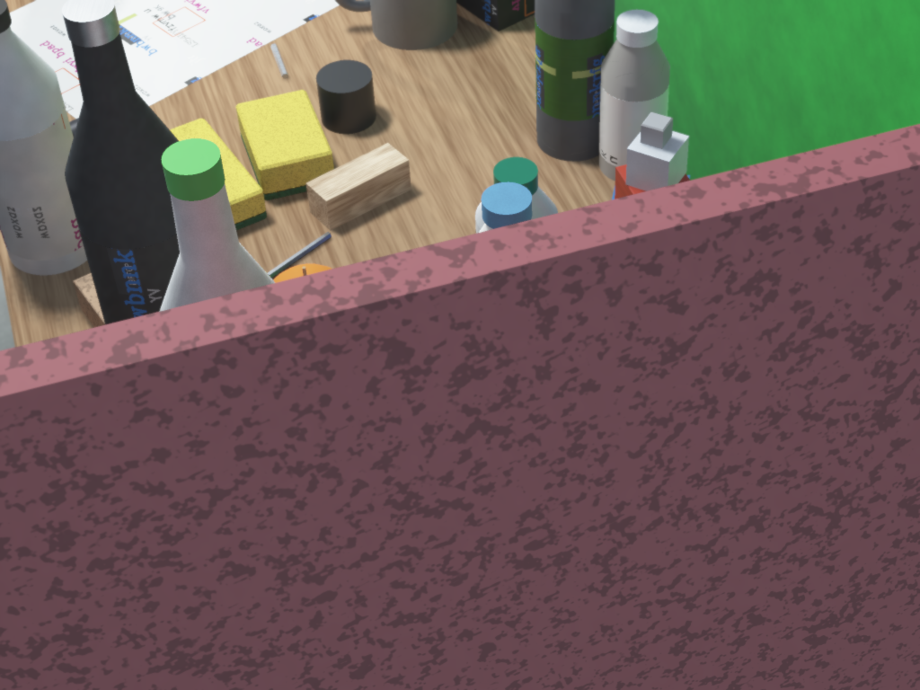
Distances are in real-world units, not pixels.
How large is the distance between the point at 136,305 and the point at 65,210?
0.599ft

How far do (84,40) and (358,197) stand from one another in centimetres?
34.7

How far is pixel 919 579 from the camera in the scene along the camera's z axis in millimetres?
734

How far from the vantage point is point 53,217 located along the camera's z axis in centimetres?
118.3

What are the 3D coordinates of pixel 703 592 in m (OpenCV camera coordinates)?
(0.103, 0.105, 0.685)

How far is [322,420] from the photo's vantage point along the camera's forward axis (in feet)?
1.775

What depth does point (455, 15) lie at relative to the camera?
1412 mm

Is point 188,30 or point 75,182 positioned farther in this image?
point 188,30

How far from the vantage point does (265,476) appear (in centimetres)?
55.1

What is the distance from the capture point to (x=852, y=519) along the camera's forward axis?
2.243 ft

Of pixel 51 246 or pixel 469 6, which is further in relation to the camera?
pixel 469 6

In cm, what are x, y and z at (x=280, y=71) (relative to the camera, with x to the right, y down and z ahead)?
(-15.3, -23.4, 138.5)

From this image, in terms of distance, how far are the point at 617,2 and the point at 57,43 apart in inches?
29.43

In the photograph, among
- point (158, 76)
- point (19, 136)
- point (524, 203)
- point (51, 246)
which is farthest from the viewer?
point (158, 76)

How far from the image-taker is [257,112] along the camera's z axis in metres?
1.295

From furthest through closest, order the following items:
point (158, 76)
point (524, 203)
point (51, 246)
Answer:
point (158, 76)
point (51, 246)
point (524, 203)

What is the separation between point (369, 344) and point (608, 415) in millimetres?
107

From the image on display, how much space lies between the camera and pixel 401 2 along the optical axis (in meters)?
1.372

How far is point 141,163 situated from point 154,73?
0.446 metres

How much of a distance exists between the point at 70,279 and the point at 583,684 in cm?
64.5

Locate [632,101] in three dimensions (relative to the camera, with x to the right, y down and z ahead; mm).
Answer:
(128, -181, 1208)

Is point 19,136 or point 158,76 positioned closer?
point 19,136

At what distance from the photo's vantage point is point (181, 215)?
2.742ft
